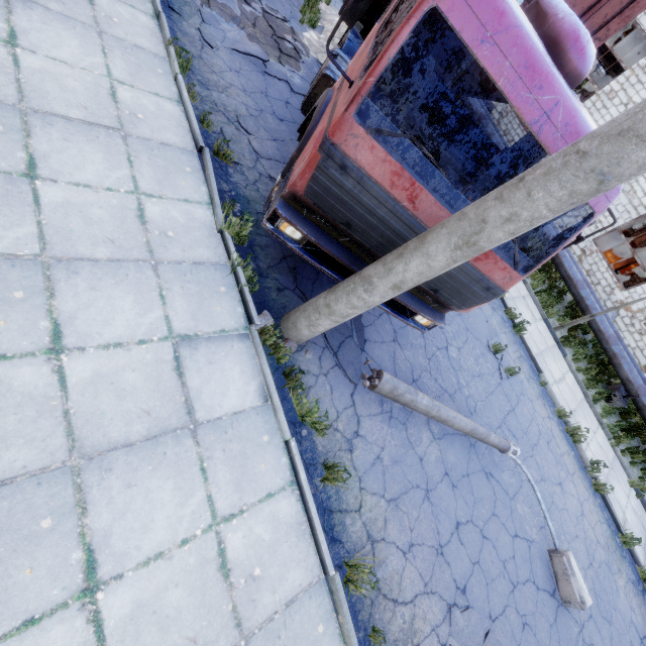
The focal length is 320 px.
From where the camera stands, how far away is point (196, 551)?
3021 mm

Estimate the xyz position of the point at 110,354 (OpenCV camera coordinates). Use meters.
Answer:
(-2.12, 0.32, 3.22)

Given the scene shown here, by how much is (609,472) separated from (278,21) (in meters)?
16.2

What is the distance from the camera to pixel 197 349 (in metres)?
3.74

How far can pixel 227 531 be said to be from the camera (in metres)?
3.24

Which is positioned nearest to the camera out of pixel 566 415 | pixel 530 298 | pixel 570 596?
pixel 570 596

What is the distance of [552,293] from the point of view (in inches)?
569

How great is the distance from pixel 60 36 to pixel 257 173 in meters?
3.03

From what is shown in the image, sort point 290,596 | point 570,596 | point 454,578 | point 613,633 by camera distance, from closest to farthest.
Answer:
point 290,596 < point 454,578 < point 570,596 < point 613,633

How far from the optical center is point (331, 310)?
384 cm

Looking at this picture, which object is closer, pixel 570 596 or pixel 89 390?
pixel 89 390

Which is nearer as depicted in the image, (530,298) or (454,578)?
(454,578)

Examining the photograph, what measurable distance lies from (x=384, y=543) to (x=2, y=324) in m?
4.84

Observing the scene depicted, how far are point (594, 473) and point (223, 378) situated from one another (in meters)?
10.6

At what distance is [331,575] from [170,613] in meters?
1.63

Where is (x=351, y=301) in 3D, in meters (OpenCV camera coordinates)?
(0.32, -0.24, 3.59)

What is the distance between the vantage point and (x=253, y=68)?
7.03 metres

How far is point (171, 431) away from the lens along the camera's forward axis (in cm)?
329

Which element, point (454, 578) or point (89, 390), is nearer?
point (89, 390)

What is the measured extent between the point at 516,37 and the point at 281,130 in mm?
5016

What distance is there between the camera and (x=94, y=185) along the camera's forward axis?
3848 millimetres

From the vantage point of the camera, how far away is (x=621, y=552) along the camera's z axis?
8250 mm

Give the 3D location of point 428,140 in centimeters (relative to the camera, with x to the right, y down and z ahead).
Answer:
(143, -247, 438)
